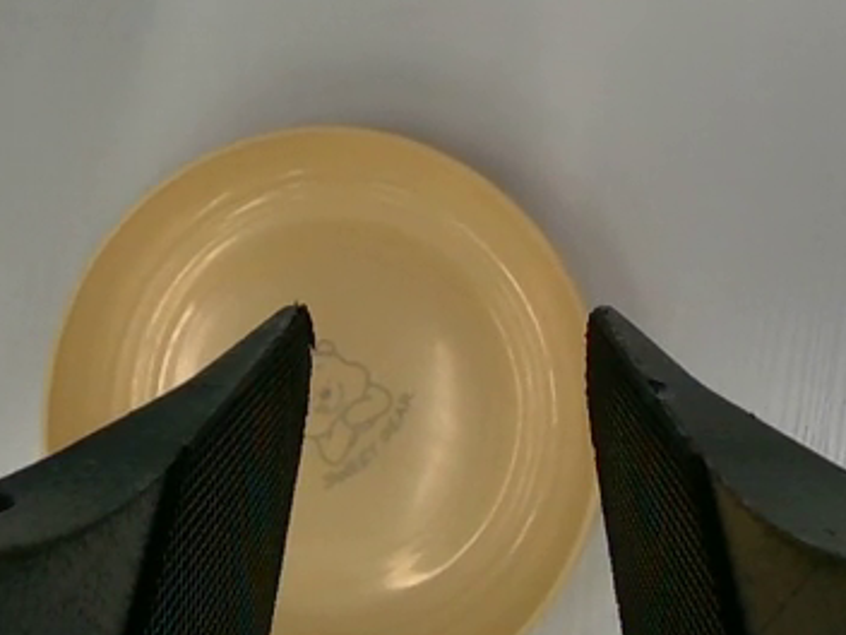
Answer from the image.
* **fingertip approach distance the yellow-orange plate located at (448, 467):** 58 mm.
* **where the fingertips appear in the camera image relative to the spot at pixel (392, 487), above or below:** Above.
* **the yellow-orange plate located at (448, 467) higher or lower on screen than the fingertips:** Lower.
